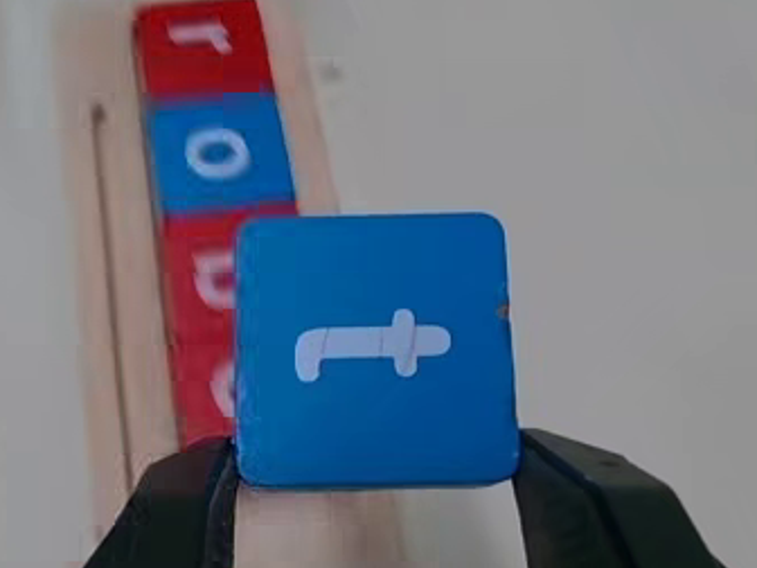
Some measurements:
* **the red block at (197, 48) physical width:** 3.2 cm.
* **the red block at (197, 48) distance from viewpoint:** 21.8 cm.
